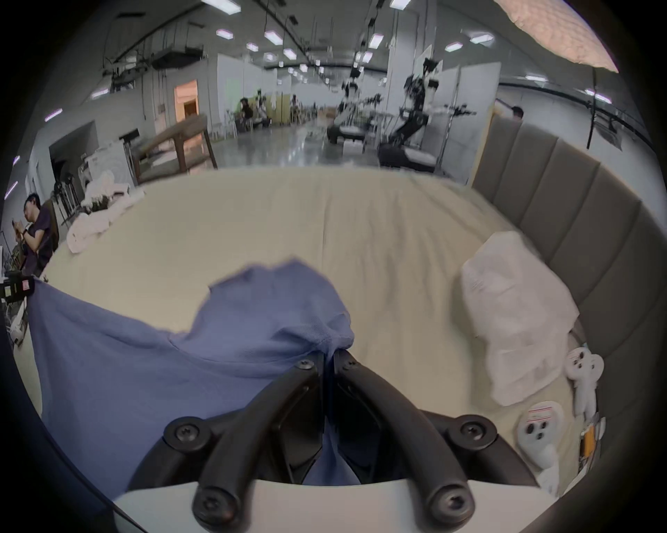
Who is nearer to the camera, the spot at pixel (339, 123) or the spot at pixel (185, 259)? the spot at pixel (185, 259)
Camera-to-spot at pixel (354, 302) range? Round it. roughly 0.24 m
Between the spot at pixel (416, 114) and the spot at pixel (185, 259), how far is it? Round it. roughly 2.46 m
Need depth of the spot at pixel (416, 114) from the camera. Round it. roughly 1.64 m
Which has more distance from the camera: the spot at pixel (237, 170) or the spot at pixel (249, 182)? the spot at pixel (237, 170)
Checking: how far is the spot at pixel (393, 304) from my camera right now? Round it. roughly 0.24 m
